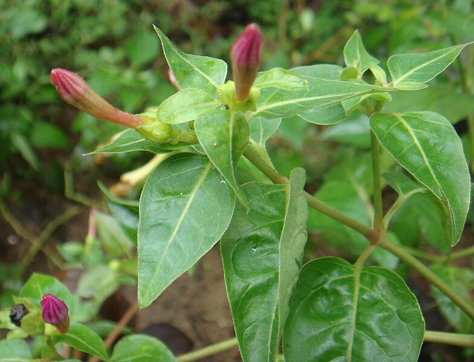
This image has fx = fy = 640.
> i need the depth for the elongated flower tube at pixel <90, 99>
7.6 inches
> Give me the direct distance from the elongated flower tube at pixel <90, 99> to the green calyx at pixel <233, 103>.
1.7 inches
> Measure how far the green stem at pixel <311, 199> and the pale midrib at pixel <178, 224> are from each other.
2.1 inches
